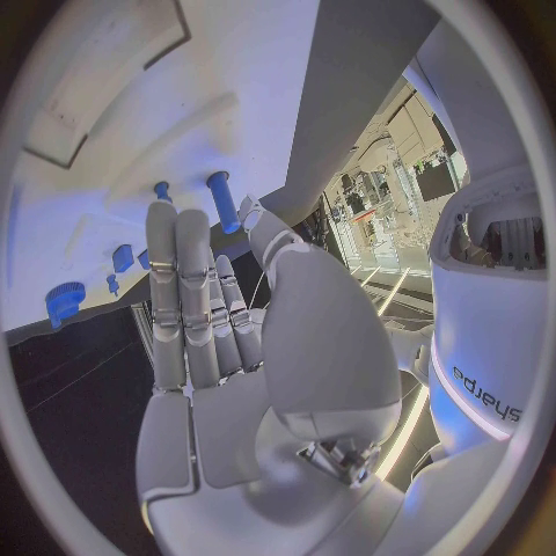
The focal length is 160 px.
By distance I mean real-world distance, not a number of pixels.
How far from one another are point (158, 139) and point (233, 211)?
7.4 cm

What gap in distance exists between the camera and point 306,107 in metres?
0.101

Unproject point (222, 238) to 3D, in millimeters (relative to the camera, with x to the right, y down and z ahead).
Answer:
(-98, -63, 300)

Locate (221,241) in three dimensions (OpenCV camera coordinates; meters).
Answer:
(-0.107, -0.061, 0.319)

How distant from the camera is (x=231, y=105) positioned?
0.237 feet

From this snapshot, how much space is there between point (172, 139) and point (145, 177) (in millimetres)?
31

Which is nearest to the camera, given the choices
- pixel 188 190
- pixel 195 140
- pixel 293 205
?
pixel 195 140

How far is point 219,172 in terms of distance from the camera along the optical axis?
121 mm

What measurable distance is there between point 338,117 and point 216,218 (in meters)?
0.182

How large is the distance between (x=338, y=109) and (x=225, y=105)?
0.120 m

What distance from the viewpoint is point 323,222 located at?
2.090 feet

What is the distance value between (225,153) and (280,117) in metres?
0.051

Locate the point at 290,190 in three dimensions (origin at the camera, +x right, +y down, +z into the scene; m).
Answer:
(0.033, -0.125, 0.264)

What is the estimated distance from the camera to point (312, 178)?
262 mm

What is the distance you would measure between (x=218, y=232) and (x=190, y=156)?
175 mm

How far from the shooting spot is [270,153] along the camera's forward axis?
13.9 cm

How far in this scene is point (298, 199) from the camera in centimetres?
33.9

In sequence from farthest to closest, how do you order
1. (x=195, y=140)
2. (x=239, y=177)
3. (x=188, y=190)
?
(x=239, y=177) → (x=188, y=190) → (x=195, y=140)

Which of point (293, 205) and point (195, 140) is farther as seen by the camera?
point (293, 205)

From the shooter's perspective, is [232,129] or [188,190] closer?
[232,129]

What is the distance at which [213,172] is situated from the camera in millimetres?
117

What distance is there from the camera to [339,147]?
0.626 feet

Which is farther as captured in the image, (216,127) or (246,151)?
(246,151)
